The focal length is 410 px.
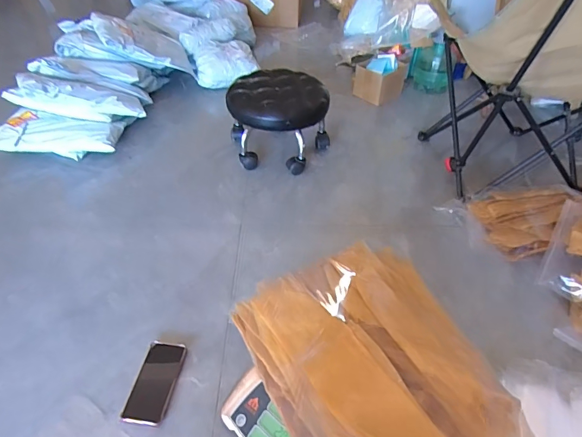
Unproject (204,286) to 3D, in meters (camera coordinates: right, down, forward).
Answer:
(-0.202, 0.159, 0.959)

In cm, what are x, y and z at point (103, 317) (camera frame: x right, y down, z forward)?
(-40.6, 21.5, 88.5)

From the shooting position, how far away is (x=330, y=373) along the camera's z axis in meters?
0.475

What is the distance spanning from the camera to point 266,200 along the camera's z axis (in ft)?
3.911

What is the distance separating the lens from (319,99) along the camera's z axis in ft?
4.029

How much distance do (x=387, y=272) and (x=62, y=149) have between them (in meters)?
1.041

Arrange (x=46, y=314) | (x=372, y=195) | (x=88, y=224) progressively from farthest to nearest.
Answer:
(x=372, y=195)
(x=88, y=224)
(x=46, y=314)

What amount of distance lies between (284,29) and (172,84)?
80.7 centimetres

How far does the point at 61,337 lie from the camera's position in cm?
84.0

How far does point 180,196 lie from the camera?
1178mm

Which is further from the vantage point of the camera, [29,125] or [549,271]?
[29,125]

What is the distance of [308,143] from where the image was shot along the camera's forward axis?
137.1cm

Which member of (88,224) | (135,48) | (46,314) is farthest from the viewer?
(135,48)

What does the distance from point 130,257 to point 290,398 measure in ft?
2.087

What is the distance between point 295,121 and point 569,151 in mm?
839

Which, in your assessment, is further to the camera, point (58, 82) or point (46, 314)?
point (58, 82)

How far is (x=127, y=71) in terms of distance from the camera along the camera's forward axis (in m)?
1.433

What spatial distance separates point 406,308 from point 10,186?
120.7 centimetres

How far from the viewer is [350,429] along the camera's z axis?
423 mm

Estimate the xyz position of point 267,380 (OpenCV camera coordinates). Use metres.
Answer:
(-0.034, 0.234, 0.586)

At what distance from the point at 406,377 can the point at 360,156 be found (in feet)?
3.160

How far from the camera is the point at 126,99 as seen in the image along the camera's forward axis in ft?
4.443

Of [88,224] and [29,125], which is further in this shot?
[29,125]
